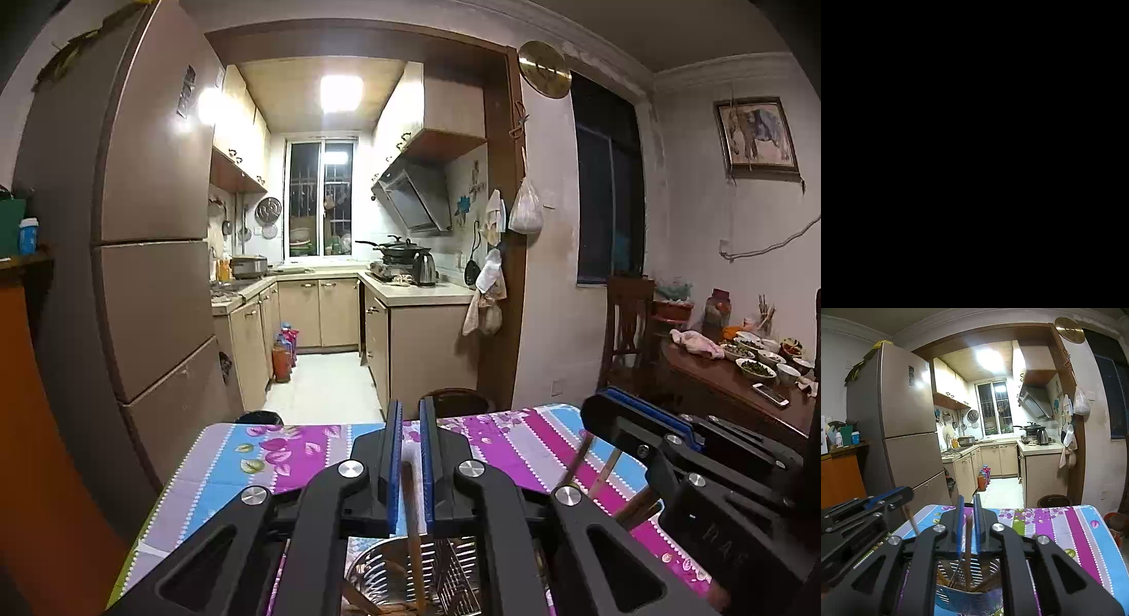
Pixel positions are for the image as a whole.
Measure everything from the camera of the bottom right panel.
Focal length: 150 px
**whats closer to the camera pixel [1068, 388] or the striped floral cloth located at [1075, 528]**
the striped floral cloth located at [1075, 528]

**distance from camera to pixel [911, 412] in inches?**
approximately 35.2 in

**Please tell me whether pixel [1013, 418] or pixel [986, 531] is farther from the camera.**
pixel [1013, 418]

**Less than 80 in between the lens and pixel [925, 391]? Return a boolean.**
true

